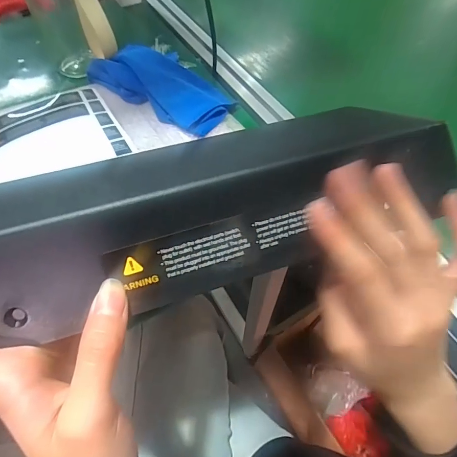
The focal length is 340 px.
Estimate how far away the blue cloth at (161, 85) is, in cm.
45.6
